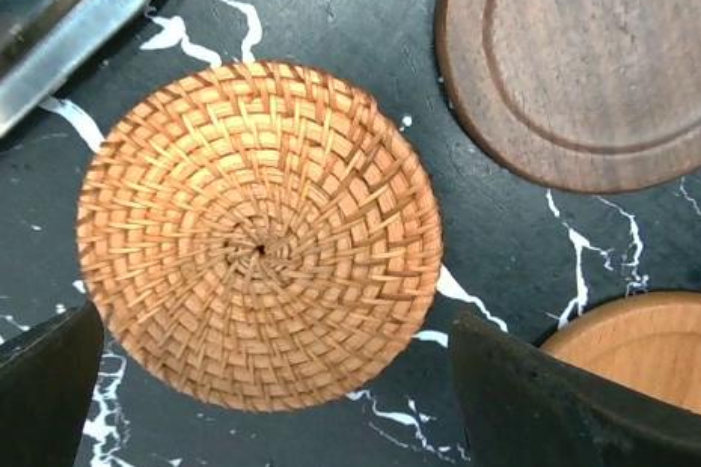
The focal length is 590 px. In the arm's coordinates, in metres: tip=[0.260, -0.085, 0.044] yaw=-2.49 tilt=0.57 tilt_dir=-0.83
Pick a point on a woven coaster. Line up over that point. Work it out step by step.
Woven coaster: pixel (261, 250)
Spot straight below the gripper: (278, 286)
Error right in the image ≈ -0.005 m
Error up in the image ≈ 0.011 m
Image right, in the arm's axes = (cos(yaw), sin(yaw)) = (cos(-2.49), sin(-2.49)) = (-0.795, -0.606)
Image up, in the arm's axes = (-sin(yaw), cos(yaw)) = (0.606, -0.795)
Move = error right * image right + error up * image up = -0.005 * (-0.795, -0.606) + 0.011 * (0.606, -0.795) = (0.011, -0.006) m
New position = tip + move = (0.260, -0.085) + (0.011, -0.006) = (0.271, -0.091) m
Length of the move = sqrt(0.011^2 + (-0.006)^2) = 0.013 m
Already lined up (within 0.02 m)? 0.013 < 0.02, so yes
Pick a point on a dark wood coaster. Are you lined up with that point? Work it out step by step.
Dark wood coaster: pixel (606, 9)
Spot straight below the gripper: (278, 286)
Error right in the image ≈ 0.081 m
Error up in the image ≈ 0.077 m
Image right, in the arm's axes = (cos(yaw), sin(yaw)) = (cos(-2.49), sin(-2.49)) = (-0.795, -0.606)
Image up, in the arm's axes = (-sin(yaw), cos(yaw)) = (0.606, -0.795)
Move = error right * image right + error up * image up = 0.081 * (-0.795, -0.606) + 0.077 * (0.606, -0.795) = (-0.018, -0.110) m
New position = tip + move = (0.260, -0.085) + (-0.018, -0.110) = (0.242, -0.195) m
Length of the move = sqrt((-0.018)^2 + (-0.110)^2) = 0.111 m
Lined up (within 0.02 m)? 0.111 >= 0.02, so no
